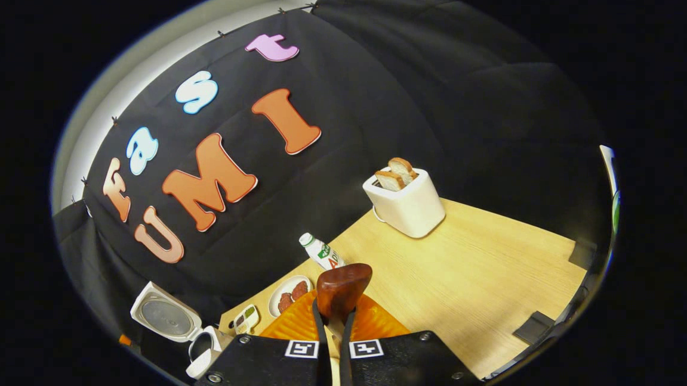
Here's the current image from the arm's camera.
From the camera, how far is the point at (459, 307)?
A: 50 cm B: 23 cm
B

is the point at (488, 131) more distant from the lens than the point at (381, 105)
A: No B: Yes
A

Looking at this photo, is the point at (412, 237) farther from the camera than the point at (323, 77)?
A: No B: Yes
A

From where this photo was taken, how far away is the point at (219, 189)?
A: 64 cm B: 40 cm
A

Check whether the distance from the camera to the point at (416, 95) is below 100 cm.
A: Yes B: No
A

